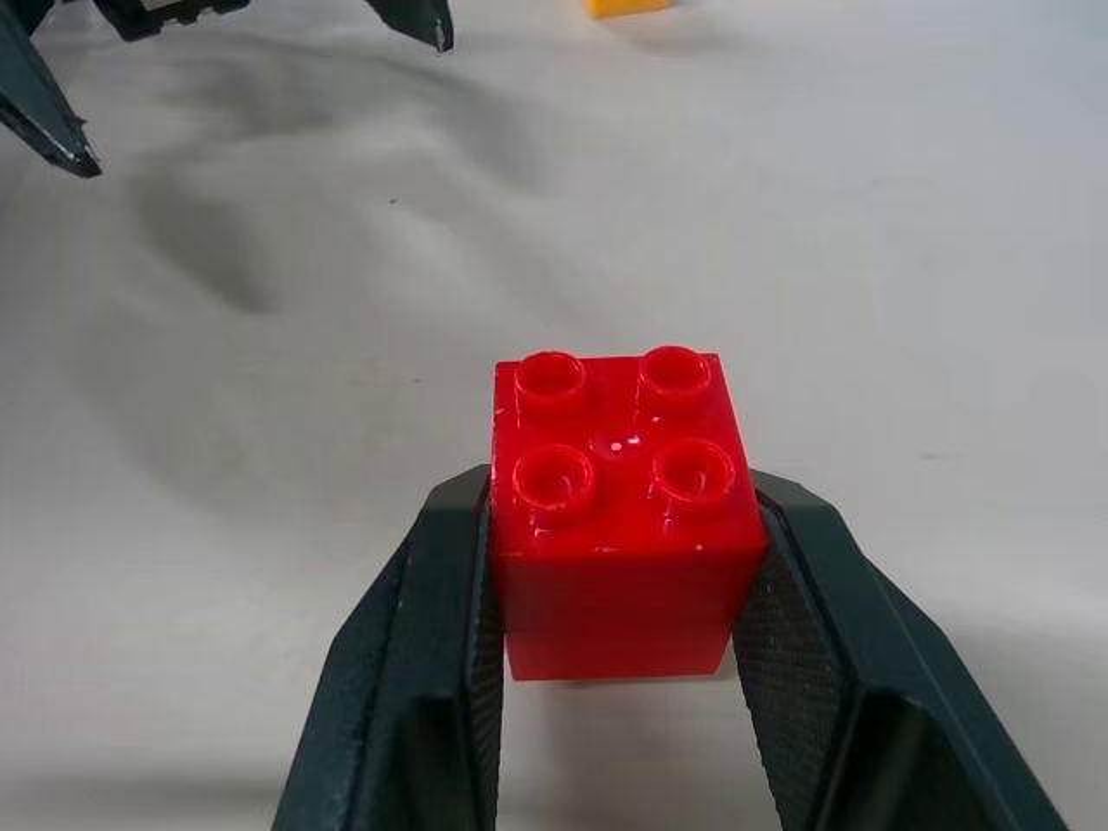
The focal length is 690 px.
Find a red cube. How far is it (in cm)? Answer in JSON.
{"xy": [629, 535], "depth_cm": 7.4}
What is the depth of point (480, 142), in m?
0.20
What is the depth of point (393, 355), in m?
0.15
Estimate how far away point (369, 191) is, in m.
0.18
